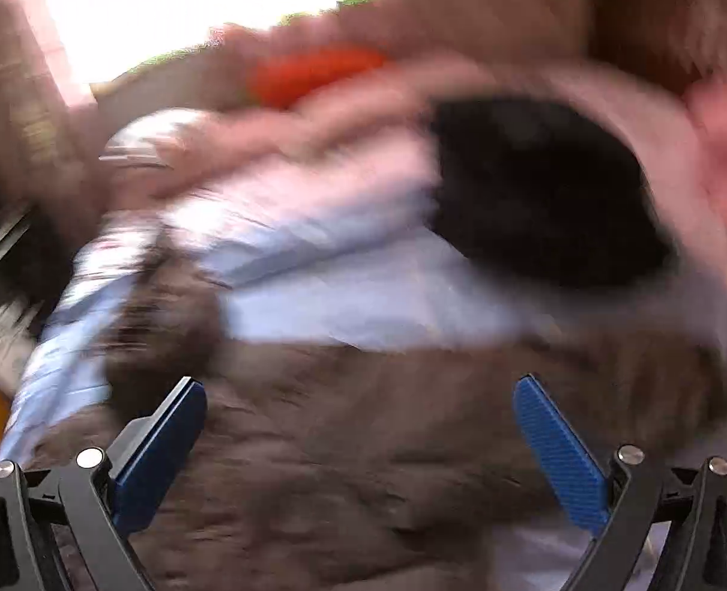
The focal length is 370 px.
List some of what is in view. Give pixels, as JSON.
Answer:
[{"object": "jacket", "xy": [368, 453]}]

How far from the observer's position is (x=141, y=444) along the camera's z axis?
7.5cm

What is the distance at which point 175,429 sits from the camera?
0.093 meters

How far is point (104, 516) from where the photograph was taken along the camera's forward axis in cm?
4.8

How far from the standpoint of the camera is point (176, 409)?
95mm

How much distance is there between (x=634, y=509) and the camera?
0.159 feet

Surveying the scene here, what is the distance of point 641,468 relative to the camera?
0.059m

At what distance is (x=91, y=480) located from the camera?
0.056 metres

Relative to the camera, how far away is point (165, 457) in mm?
85
